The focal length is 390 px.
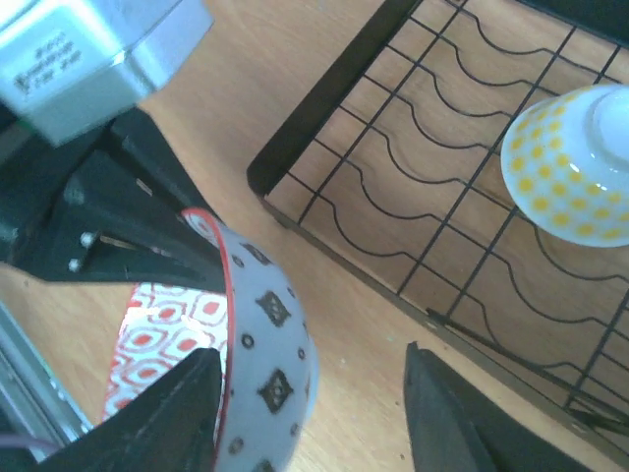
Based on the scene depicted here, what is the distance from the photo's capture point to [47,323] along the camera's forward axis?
315mm

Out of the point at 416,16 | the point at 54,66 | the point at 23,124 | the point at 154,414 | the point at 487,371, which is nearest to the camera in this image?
the point at 154,414

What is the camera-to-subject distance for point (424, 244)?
30.3cm

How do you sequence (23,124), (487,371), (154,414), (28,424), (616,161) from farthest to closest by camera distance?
(28,424) → (487,371) → (616,161) → (23,124) → (154,414)

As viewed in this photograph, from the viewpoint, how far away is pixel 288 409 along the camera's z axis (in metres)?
0.107

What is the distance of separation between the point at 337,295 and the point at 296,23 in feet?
0.876

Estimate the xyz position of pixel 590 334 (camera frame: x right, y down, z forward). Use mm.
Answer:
(199, 73, 273)

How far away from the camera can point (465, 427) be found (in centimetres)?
6.7

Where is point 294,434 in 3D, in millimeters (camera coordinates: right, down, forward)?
(-5, 58, 111)

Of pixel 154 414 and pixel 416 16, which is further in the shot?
pixel 416 16

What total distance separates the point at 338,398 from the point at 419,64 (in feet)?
0.951

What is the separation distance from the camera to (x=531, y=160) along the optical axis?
0.864 ft

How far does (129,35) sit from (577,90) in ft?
0.956

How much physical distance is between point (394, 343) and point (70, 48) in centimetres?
26.1

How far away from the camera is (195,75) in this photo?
0.370m

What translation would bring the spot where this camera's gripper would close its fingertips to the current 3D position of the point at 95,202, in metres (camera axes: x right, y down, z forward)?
(-0.068, -0.044, 0.025)

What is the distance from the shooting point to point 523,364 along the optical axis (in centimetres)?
27.2

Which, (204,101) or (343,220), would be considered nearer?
(343,220)

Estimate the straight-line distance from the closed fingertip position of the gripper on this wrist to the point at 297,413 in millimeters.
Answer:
25

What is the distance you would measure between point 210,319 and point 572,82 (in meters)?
0.346

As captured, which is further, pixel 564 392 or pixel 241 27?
pixel 241 27

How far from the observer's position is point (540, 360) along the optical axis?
272 millimetres

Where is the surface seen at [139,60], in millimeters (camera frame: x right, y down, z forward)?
(-39, -39, 86)

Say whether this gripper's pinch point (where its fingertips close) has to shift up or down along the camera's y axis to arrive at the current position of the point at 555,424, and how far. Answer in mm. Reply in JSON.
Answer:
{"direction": "down", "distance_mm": 93}

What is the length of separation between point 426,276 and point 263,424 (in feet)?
0.728

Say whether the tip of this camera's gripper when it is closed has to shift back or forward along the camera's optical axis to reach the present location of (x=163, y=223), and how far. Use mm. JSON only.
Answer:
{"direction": "forward", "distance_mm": 44}

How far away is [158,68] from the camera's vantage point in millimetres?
90
